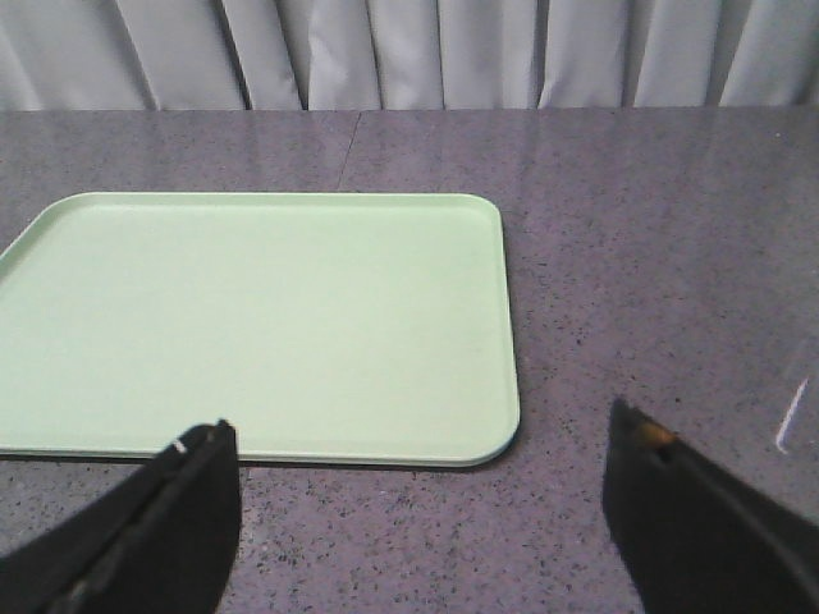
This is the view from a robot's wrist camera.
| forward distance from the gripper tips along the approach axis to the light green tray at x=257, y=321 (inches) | 11.3 |
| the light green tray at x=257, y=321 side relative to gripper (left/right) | left |
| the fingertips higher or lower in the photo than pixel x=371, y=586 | higher |
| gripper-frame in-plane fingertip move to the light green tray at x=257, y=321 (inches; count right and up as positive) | (-4.1, -3.7) |
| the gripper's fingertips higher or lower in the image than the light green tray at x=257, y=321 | lower |
